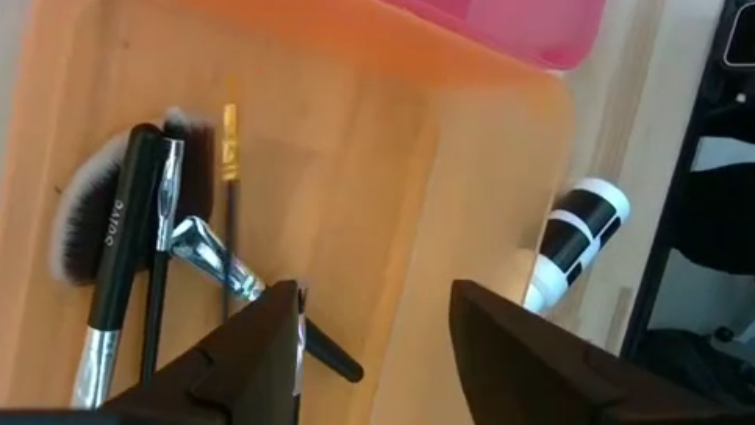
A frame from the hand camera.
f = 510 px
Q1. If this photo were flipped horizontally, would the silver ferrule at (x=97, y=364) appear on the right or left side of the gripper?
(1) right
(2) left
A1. (1)

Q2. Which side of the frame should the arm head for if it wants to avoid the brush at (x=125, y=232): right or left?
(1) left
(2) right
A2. (2)

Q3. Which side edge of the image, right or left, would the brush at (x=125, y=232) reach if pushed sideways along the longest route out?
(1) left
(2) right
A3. (2)

